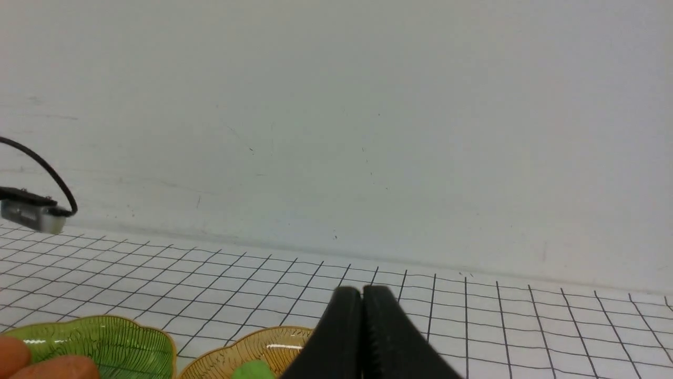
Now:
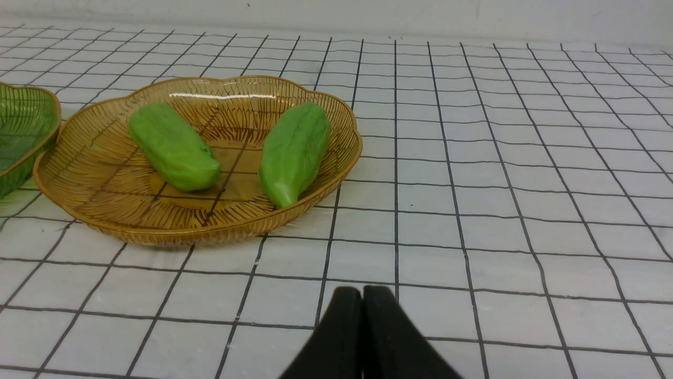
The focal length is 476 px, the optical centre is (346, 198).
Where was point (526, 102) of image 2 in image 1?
[596, 367]
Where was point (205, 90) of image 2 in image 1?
[295, 339]
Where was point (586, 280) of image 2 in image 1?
out of view
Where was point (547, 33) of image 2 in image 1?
[614, 282]
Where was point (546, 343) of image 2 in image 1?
out of view
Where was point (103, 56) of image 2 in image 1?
[210, 281]
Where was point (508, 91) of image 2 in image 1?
[578, 351]
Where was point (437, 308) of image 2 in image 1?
out of view
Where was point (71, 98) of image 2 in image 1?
[180, 328]
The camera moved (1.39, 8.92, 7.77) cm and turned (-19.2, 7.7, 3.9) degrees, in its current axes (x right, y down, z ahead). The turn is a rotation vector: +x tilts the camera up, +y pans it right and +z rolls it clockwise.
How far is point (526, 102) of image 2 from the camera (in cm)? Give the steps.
In image 1: (596, 367)
Lens distortion: small
Corrected for the turn = (596, 367) rotated by (19.2, -7.7, -3.9) degrees = (513, 183)
Parallax in y = 183 - 102 = 81 px
Pixels from centre = 183 - 198 = -15 px
Depth = (focal length * move down - pixels from centre * move ahead) / parallax = (476 * 8.92 - (-15) * 7.77) / 81 = (4245.92 - (-116.55)) / 81 = 4362.47 / 81 = 53.9 cm
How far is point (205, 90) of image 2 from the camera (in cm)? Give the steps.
In image 1: (295, 339)
Lens distortion: small
Corrected for the turn = (295, 339) rotated by (19.2, -7.7, -3.9) degrees = (236, 182)
Parallax in y = 182 - 90 = 92 px
Pixels from centre = 182 - 198 = -16 px
Depth = (focal length * move down - pixels from centre * move ahead) / parallax = (476 * 8.92 - (-16) * 7.77) / 92 = (4245.92 - (-124.32)) / 92 = 4370.24 / 92 = 47.5 cm
